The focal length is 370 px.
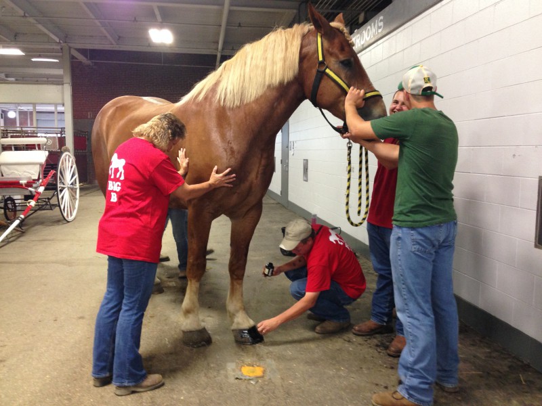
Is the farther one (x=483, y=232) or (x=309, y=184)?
(x=309, y=184)

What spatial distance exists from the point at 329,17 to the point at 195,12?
3.24m

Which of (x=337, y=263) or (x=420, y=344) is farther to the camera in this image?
(x=337, y=263)

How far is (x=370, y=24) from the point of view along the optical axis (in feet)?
13.7

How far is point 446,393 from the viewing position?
1.84 metres

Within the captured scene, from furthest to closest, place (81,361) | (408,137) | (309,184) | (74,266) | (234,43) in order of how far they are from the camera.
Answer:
1. (234,43)
2. (309,184)
3. (74,266)
4. (81,361)
5. (408,137)

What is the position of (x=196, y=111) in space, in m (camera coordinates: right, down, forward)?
(-0.47, -0.58, 2.37)

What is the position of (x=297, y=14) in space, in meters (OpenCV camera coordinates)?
(0.52, -3.69, 7.29)

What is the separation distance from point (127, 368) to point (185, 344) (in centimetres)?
54

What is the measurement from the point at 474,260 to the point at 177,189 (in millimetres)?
2020

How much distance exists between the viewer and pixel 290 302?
3.06 meters

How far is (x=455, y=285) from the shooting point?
108 inches

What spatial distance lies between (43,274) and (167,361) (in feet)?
7.44

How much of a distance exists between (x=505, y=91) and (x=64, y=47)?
11956mm

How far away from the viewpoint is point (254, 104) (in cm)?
217

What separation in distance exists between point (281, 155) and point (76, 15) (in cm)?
583

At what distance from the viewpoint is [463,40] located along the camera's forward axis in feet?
8.49

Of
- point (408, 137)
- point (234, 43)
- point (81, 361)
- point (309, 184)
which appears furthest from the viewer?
point (234, 43)

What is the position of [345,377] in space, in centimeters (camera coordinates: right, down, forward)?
(40, 92, 198)

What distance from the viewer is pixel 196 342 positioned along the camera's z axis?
2283 mm

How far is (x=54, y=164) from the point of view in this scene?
6.89 meters

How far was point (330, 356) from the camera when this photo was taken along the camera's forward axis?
2.20 metres

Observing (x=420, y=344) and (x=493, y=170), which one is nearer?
(x=420, y=344)
